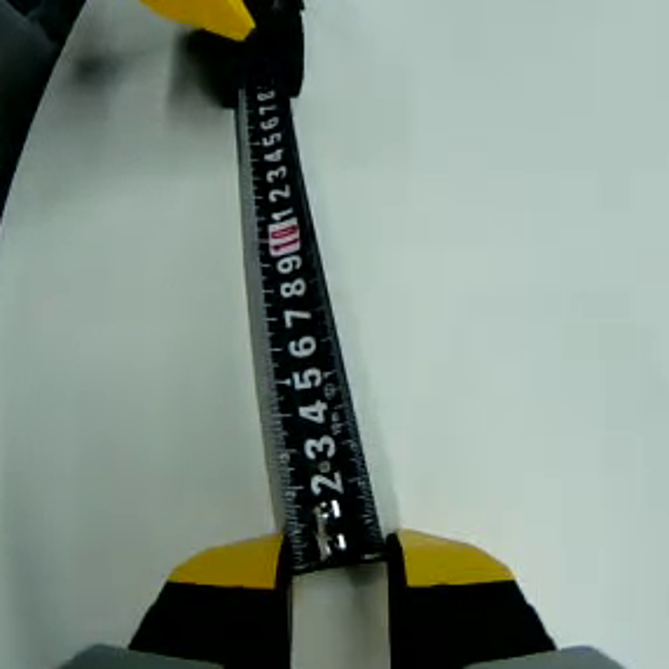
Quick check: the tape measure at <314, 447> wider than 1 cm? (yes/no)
Yes.
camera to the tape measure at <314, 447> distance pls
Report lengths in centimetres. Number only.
12.7
